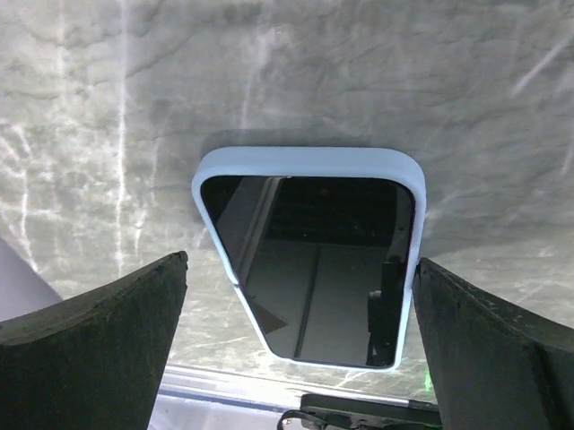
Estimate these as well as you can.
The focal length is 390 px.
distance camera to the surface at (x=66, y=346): 3.2 in
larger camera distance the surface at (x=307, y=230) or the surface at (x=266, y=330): the surface at (x=266, y=330)
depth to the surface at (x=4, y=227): 7.7 in
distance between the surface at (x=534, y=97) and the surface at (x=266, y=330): 6.4 in
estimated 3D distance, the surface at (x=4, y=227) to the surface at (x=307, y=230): 6.1 in
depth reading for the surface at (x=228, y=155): 5.0 in
